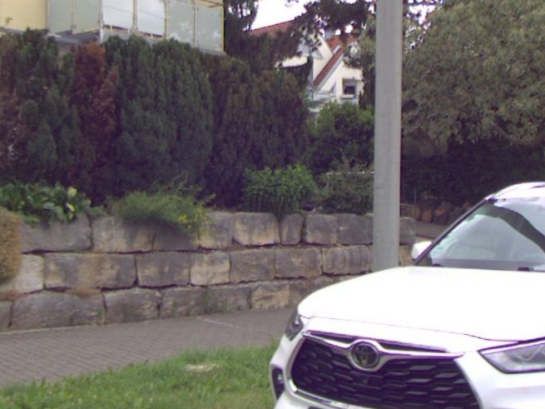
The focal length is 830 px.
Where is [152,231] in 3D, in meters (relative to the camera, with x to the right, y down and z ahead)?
(-1.45, 0.31, 9.80)

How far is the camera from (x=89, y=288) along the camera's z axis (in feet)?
29.7

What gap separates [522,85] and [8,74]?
24.1ft

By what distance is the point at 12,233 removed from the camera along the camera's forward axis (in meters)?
8.46

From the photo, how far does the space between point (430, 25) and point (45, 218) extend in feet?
19.2

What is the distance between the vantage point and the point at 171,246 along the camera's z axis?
9984 mm

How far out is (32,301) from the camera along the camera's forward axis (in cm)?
858

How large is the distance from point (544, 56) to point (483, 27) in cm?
111

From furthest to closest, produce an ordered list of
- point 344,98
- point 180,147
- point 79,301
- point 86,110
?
point 344,98
point 180,147
point 86,110
point 79,301

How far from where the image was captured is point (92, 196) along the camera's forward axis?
389 inches

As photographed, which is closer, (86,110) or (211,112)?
(86,110)

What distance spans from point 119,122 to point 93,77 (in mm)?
611

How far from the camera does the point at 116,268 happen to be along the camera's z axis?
30.9 ft

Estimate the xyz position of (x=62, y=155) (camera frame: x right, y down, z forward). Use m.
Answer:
(-2.40, -0.54, 9.29)

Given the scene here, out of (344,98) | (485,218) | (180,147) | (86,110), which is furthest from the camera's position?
(344,98)

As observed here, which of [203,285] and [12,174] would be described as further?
[203,285]

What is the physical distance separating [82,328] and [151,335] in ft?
2.67

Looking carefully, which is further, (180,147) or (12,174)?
(180,147)

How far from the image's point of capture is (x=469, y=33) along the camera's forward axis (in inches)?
454

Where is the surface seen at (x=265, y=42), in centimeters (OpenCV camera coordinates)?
(-32, -578, 3054)

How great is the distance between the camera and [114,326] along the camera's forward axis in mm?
9033

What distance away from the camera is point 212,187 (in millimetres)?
11027

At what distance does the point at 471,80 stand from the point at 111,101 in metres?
4.87
